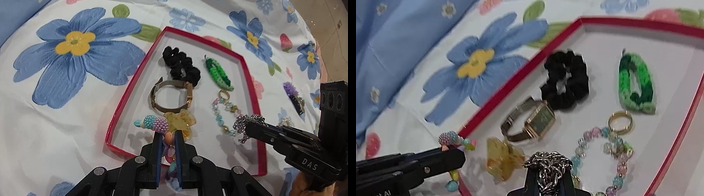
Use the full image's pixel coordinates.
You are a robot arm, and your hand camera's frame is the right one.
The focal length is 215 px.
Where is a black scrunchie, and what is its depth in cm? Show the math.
Pixel: (566, 79)
Endpoints: (545, 82), (589, 79)
Apparent span = √((589 - 545)² + (82 - 79)²) = 44 px
Actual span ≈ 5.2 cm
Depth = focal length · actual span / apparent span = 215 · 5.2 / 44 = 25.4 cm
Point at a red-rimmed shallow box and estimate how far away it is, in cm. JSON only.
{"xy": [703, 75], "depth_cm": 14.6}
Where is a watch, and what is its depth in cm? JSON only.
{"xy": [535, 121], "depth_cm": 21.5}
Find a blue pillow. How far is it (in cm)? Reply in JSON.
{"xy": [388, 24], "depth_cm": 47.5}
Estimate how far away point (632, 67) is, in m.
0.217
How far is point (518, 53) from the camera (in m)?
0.333
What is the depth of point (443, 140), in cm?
19.1
